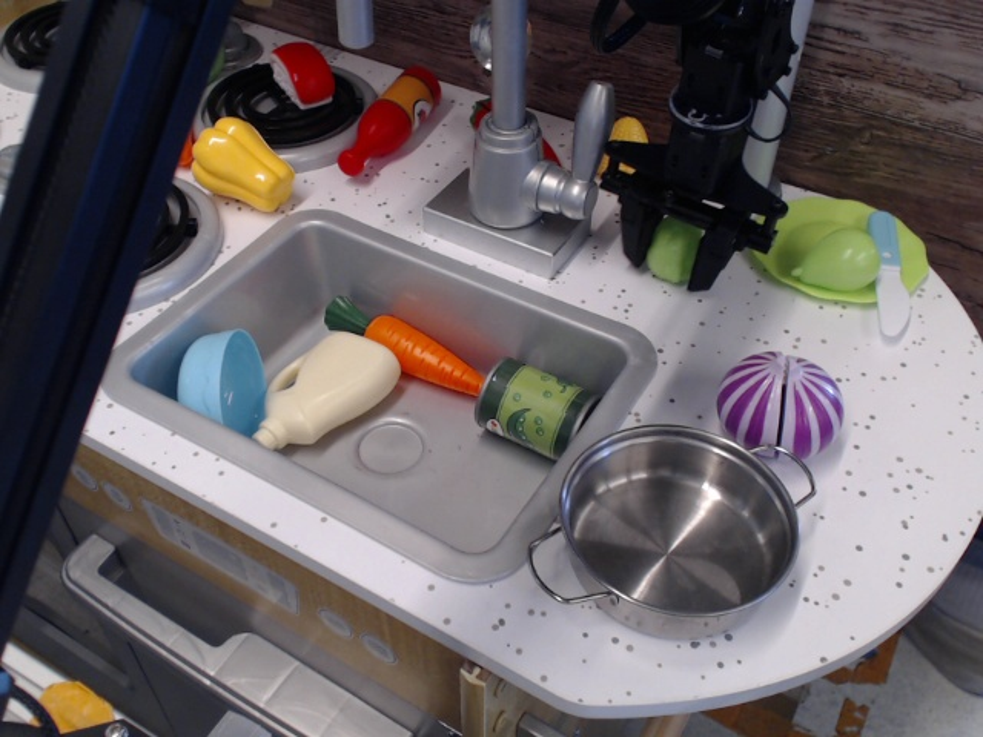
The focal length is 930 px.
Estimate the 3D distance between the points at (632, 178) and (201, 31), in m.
0.36
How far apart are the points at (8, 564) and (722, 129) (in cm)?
36.6
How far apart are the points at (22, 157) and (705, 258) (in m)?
0.39
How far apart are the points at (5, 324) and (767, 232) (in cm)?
39.9
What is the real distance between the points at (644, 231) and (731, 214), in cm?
5.5
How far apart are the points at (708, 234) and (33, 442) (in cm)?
38.5
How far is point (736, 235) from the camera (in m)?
0.49
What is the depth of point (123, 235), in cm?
17.7
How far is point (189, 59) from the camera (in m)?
0.17
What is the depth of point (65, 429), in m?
0.18
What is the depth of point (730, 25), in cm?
38.2
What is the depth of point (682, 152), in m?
0.47
